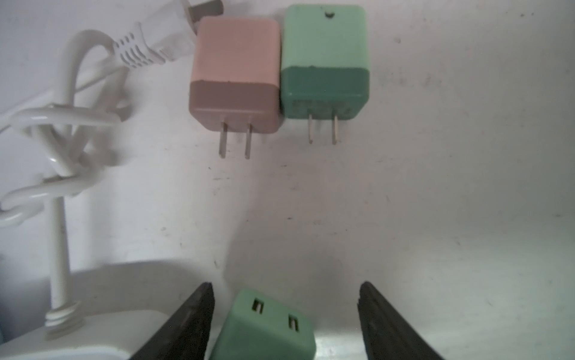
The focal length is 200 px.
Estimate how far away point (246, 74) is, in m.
0.09
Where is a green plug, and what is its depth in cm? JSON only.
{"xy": [266, 331], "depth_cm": 8.2}
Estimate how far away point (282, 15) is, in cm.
12.1
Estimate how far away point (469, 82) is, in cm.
11.7
